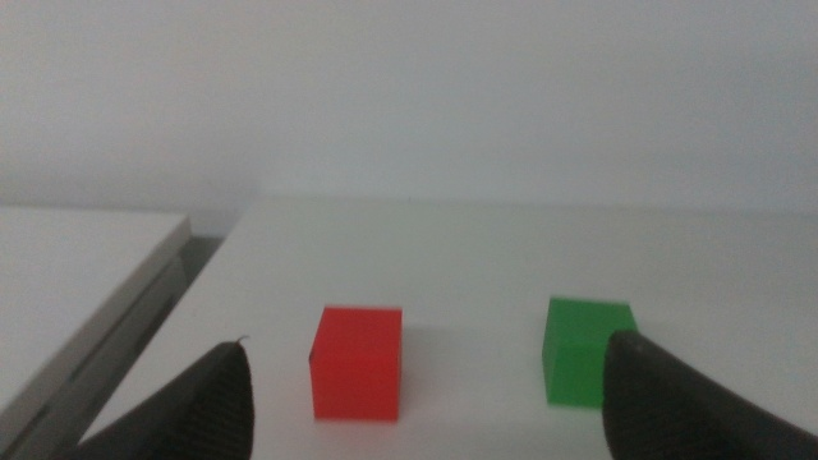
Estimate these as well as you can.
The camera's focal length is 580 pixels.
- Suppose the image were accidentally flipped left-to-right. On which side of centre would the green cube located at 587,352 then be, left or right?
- left
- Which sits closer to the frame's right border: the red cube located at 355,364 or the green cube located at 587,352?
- the green cube
